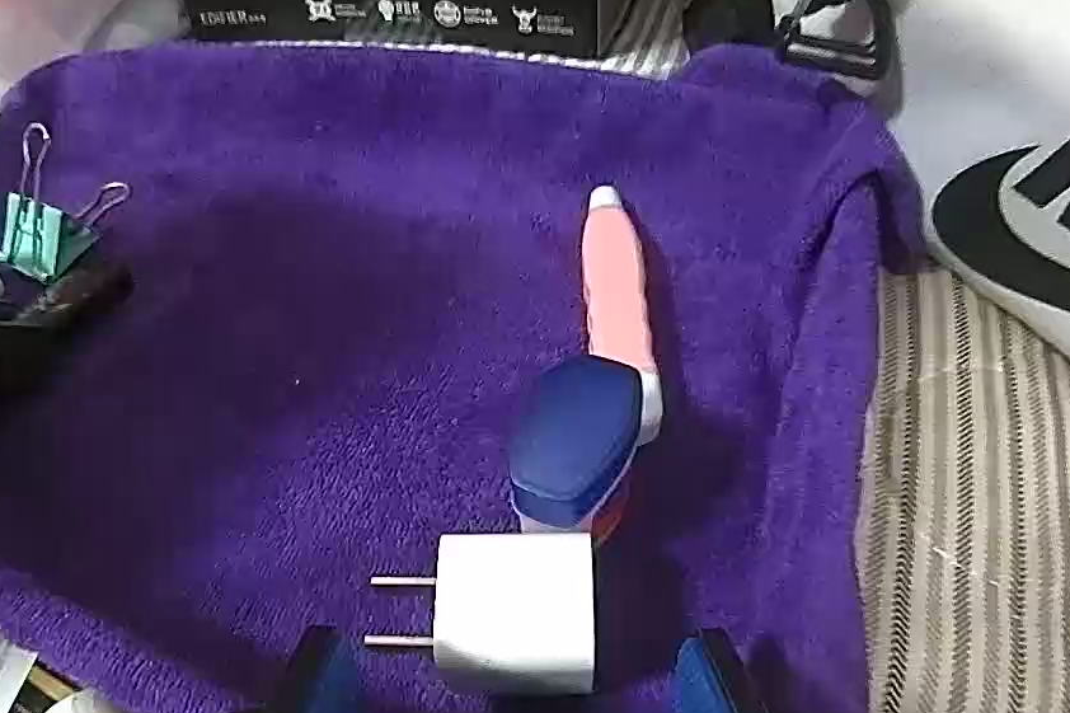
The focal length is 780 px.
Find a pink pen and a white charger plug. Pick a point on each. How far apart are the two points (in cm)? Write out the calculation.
Pink pen: at (615, 278), depth ≈ 19.9 cm
White charger plug: at (516, 600), depth ≈ 13.6 cm
Gap in the image plane ≈ 7.5 cm
Depth gap = 19.9 - 13.6 = 6.3 cm
Distance = √(gap in the image plane² + depth gap²) = √(7.5² + 6.3²) = 9.8 cm
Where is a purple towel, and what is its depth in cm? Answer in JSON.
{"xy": [347, 233], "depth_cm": 23.3}
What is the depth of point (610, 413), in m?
0.15
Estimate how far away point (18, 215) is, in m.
0.23
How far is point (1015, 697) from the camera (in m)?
0.14
